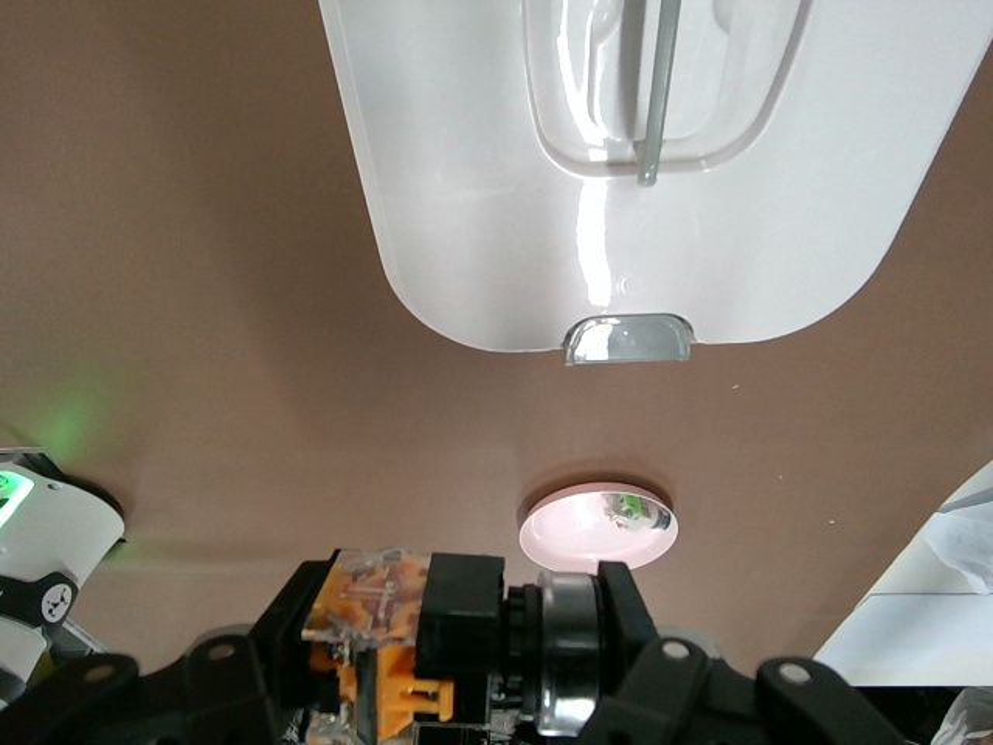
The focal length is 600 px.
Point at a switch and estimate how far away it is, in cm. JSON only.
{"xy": [444, 638], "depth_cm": 12.1}
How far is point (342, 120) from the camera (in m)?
0.370
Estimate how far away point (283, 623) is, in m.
0.123
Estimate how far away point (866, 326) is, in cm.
49.2
